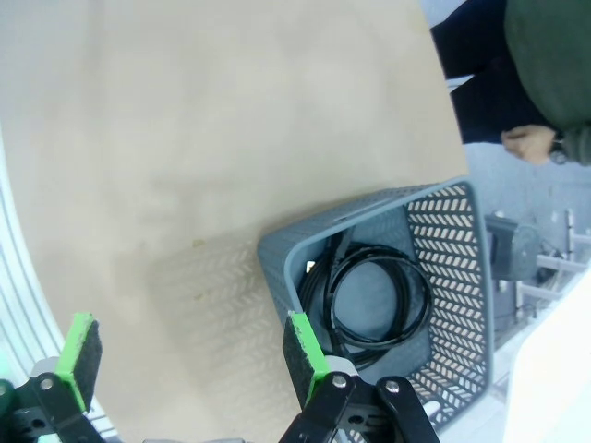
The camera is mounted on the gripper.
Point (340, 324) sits 40.4 centimetres from the camera.
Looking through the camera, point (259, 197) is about 36.4 centimetres away.
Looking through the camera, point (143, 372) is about 33.4 centimetres away.
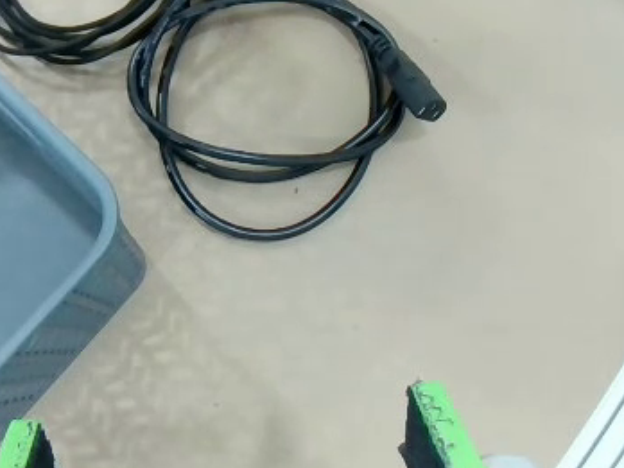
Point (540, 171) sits 38.2 centimetres from the camera.
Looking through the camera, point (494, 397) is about 35.6 centimetres away.
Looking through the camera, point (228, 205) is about 36.5 centimetres away.
